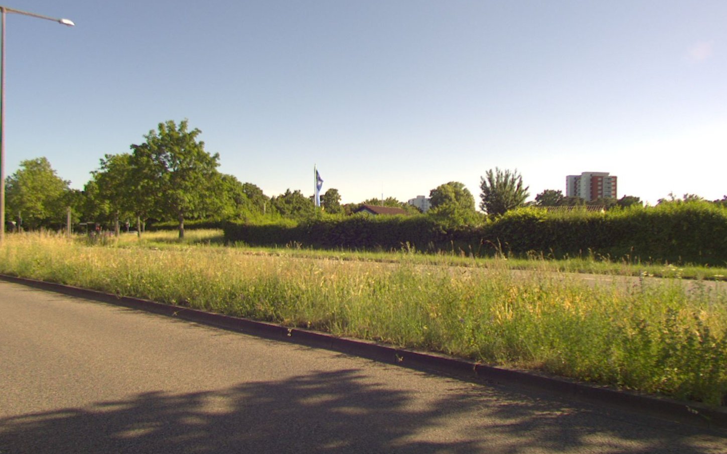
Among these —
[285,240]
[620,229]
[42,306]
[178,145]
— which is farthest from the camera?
[178,145]

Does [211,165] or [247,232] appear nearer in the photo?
[247,232]

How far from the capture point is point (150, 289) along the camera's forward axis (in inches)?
397

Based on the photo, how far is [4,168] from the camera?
23284mm

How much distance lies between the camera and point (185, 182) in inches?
2017

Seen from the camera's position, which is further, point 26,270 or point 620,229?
point 620,229

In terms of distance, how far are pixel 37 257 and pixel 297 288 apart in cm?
1378

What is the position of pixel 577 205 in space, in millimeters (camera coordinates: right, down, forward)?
(11885, -1158, 28247)

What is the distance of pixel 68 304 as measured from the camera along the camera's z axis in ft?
33.7

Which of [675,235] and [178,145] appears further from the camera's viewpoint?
[178,145]

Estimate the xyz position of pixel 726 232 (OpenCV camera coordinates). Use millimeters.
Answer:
(15976, 207, 22654)

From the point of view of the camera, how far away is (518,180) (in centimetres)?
3369

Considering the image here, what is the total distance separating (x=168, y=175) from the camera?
1934 inches

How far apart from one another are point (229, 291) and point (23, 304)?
481 centimetres

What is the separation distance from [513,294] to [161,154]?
157 feet

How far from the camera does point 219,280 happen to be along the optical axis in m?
9.67

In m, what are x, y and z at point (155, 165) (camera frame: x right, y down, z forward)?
(-20.78, -5.94, 49.26)

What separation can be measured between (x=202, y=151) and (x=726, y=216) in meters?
47.6

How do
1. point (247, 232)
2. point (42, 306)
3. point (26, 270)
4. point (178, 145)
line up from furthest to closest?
point (178, 145), point (247, 232), point (26, 270), point (42, 306)

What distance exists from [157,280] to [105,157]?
60917 mm

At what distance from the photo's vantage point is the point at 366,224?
35.3 m

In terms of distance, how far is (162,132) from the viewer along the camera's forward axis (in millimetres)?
51105

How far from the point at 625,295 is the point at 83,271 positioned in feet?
41.7
